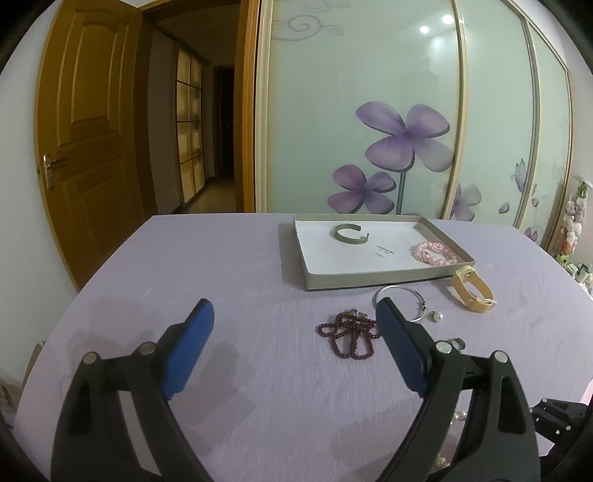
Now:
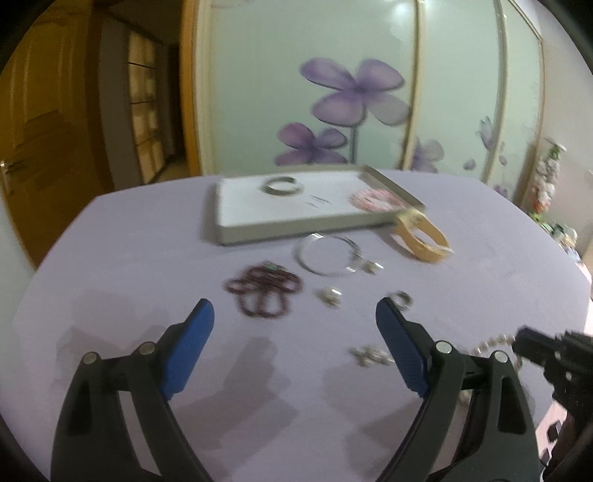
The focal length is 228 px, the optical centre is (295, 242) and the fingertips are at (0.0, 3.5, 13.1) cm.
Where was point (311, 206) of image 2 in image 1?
[378, 256]
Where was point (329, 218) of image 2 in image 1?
[400, 271]
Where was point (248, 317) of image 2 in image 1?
[339, 357]
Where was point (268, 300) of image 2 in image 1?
[357, 343]
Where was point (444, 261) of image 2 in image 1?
[489, 311]
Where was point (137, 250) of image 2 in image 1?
[217, 285]
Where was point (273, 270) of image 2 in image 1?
[359, 317]
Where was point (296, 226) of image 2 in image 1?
[374, 277]
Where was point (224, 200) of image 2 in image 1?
[300, 243]
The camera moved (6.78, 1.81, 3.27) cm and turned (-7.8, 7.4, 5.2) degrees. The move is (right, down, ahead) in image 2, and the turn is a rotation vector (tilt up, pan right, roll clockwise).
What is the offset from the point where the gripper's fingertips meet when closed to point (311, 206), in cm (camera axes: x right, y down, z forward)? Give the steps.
In image 1: (378, 256)
Lens distortion: too large to triangulate
Estimated depth: about 34.4 cm
Right of the camera = (x - centre x) * depth / focal length = (311 - 295) * 34.4 / 228 = 2.4 cm
Down from the camera = (y - centre y) * depth / focal length = (206 - 242) * 34.4 / 228 = -5.4 cm
From the fingertips = (right, down, depth) - fingertips = (2.4, -5.4, 34.4) - (0.0, 3.5, 13.1) = (2.4, -8.9, 21.3) cm
Between the fingers? no
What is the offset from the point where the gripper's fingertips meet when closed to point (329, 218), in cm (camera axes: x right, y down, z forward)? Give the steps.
In image 1: (400, 271)
Lens distortion: too large to triangulate
Estimated depth: about 27.3 cm
Right of the camera = (x - centre x) * depth / focal length = (329 - 295) * 27.3 / 228 = 4.1 cm
Down from the camera = (y - centre y) * depth / focal length = (218 - 242) * 27.3 / 228 = -2.9 cm
From the fingertips = (right, down, depth) - fingertips = (4.1, -2.9, 27.3) - (0.0, 3.5, 13.1) = (4.1, -6.4, 14.2) cm
Between the fingers? no
